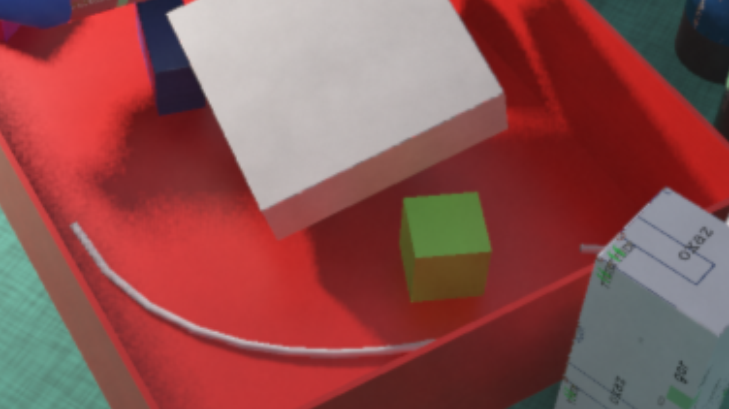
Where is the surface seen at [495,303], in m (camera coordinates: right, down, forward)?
(0.088, 0.067, 0.953)

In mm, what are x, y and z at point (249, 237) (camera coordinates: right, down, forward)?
(-81, 23, 981)

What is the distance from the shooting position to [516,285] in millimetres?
963

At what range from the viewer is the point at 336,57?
0.94 m

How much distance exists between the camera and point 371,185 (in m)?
0.95

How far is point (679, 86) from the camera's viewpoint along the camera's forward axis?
109.1 centimetres

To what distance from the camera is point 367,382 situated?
2.546 ft

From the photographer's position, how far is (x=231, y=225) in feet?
3.24

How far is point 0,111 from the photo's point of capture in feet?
3.44

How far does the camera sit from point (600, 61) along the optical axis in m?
0.98

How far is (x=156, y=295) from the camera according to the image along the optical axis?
0.95 meters

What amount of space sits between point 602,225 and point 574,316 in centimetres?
15.3

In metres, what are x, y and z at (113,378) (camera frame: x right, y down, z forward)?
(-0.151, 0.105, 0.834)
